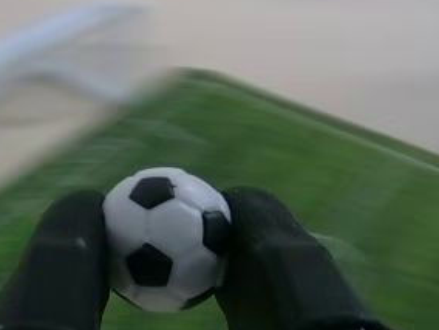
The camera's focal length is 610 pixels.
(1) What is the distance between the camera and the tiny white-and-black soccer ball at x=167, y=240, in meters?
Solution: 0.087 m.
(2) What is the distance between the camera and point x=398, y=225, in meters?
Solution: 0.249 m.
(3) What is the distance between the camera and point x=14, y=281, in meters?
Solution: 0.071 m.
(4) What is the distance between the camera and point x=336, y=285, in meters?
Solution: 0.074 m.
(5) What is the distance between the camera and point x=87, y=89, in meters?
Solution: 0.325 m.
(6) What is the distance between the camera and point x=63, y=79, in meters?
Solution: 0.331 m.
